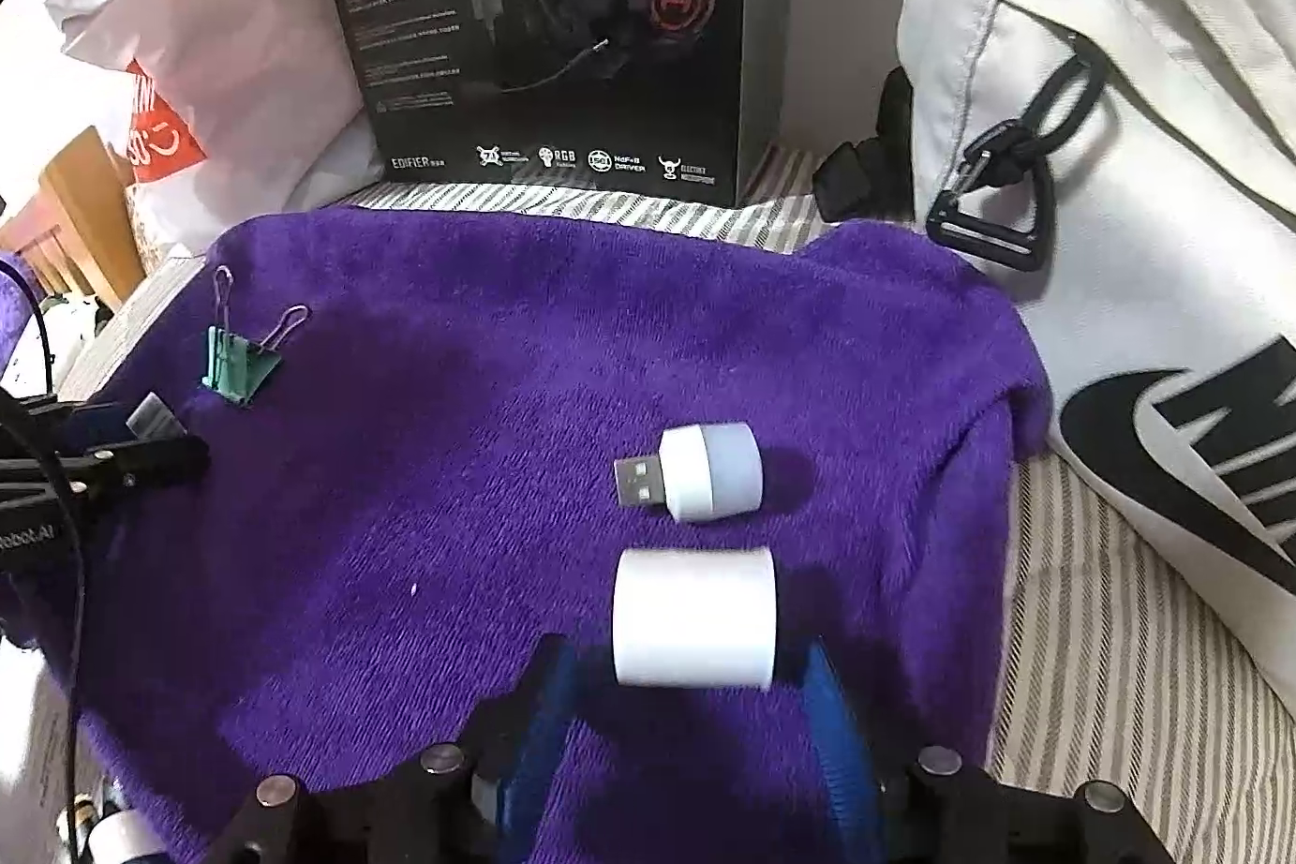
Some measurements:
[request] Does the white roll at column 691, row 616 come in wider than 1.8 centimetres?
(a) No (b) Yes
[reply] b
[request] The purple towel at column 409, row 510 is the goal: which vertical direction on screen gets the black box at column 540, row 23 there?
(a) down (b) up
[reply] a
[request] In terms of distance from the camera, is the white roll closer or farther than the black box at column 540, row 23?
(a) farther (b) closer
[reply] b
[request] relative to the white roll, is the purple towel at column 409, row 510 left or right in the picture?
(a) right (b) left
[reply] b
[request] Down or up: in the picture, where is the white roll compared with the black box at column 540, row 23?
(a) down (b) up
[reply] a
